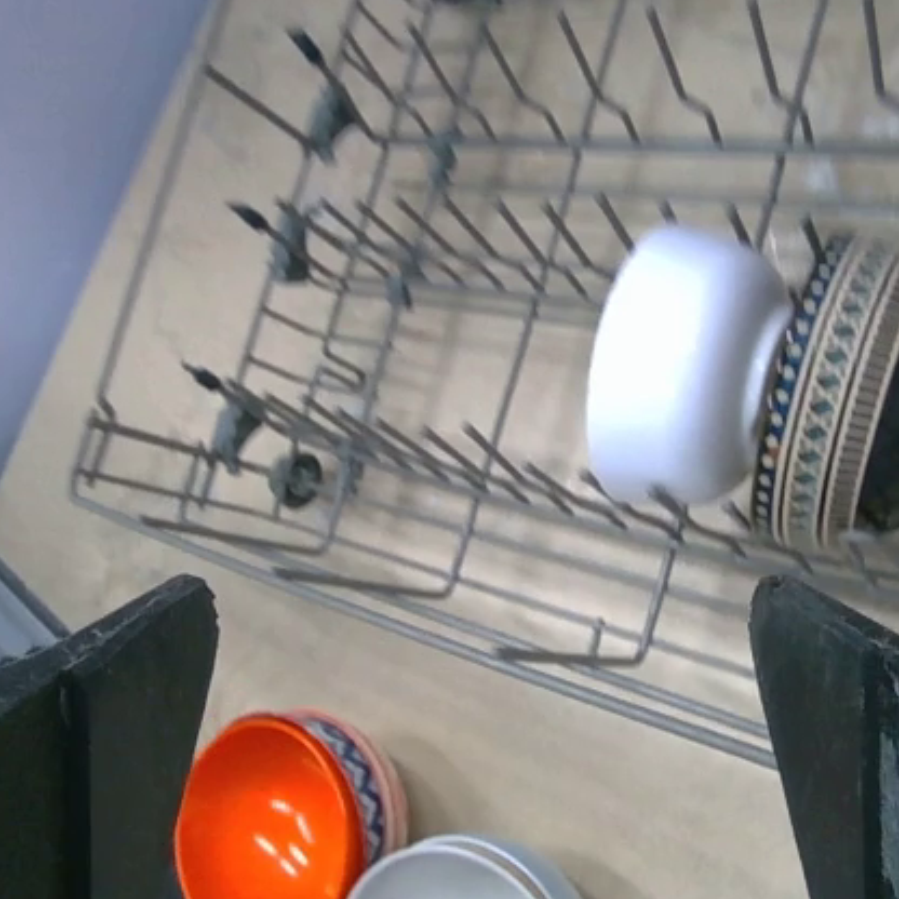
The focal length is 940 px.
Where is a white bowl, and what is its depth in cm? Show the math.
Position in the image: (683, 372)
Opposite edges: (650, 498), (716, 233)
Apparent size = sqrt((716 - 650)**2 + (498 - 233)**2) = 273 px
Actual size ~ 9.8 cm
Depth = focal length * actual size / apparent size = 940 * 9.8 / 273 = 33.7 cm
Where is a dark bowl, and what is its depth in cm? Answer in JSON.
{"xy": [867, 405], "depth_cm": 28.5}
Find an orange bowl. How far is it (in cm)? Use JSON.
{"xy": [269, 830], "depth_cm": 48.2}
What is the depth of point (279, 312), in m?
0.64
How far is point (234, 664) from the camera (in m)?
0.60
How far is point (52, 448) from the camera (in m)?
0.74
